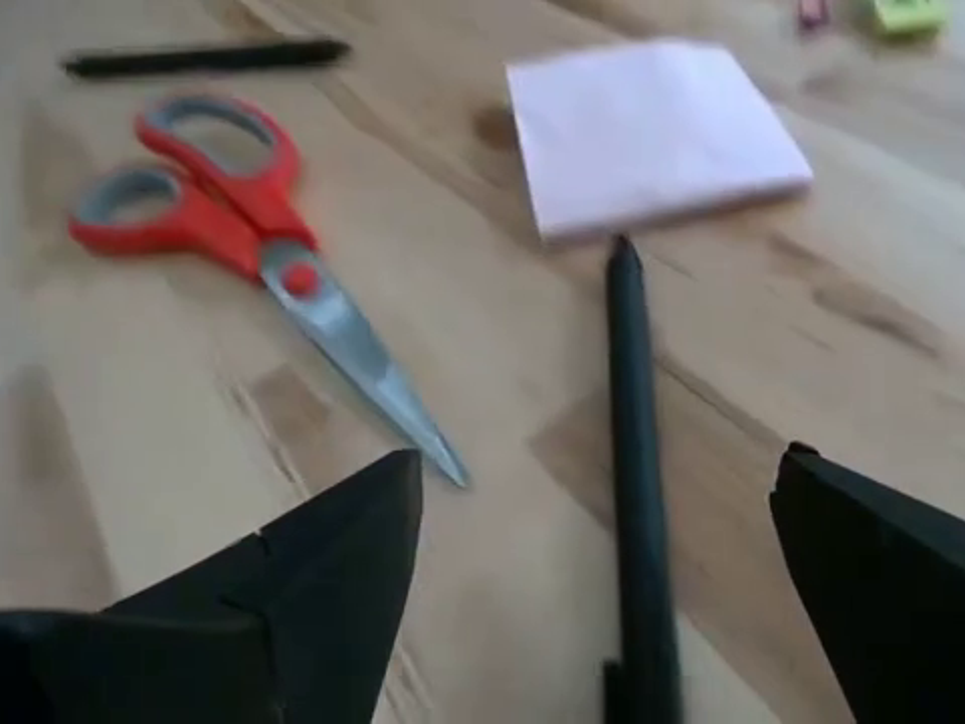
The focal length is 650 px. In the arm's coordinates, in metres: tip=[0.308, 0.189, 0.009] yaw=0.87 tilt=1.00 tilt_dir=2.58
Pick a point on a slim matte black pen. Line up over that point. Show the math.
Slim matte black pen: pixel (632, 421)
Going straight down, the gripper lands at: (618, 514)
Error right in the image ≈ 0.004 m
Error up in the image ≈ 0.019 m
Image right, in the arm's axes = (cos(yaw), sin(yaw)) = (cos(0.87), sin(0.87)) = (0.645, 0.764)
Image up, in the arm's axes = (-sin(yaw), cos(yaw)) = (-0.764, 0.645)
Move = error right × image right + error up × image up = 0.004 × (0.645, 0.764) + 0.019 × (-0.764, 0.645) = (-0.012, 0.015) m
Goal = tip + move = (0.308, 0.189) + (-0.012, 0.015) = (0.296, 0.204) m
Distance to move = √((-0.012)² + 0.015²) = 0.019 m
Lined up already (within 0.02 m)? 0.019 < 0.02, so yes
